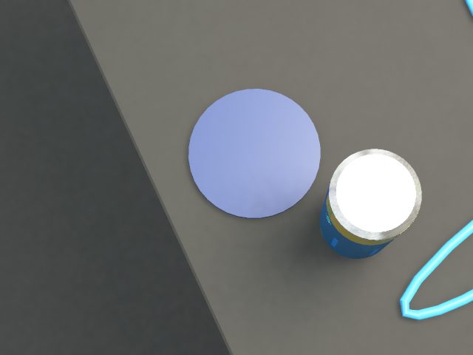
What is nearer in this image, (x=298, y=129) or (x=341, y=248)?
(x=341, y=248)

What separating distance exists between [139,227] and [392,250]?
71.1 cm

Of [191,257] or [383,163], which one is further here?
[191,257]

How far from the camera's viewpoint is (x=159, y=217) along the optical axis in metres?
1.263

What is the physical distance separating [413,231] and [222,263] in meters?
0.140

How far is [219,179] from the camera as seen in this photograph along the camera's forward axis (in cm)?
61.3

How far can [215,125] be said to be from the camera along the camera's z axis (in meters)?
0.620

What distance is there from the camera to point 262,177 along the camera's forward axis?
0.611 metres

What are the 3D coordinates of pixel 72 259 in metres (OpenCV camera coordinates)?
(-0.249, 0.125, 1.259)

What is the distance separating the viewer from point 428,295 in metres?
0.593

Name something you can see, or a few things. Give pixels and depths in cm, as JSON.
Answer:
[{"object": "can", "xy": [369, 203], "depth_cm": 47.3}]

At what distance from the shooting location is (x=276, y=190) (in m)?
0.609

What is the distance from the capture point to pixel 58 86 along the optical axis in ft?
4.298

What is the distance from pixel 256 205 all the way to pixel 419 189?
0.160m

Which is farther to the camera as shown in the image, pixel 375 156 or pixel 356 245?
pixel 356 245

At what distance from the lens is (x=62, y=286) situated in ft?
4.108

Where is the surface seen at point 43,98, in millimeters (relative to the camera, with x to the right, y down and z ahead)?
(-303, -124, 1308)

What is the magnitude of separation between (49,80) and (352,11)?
78.0cm
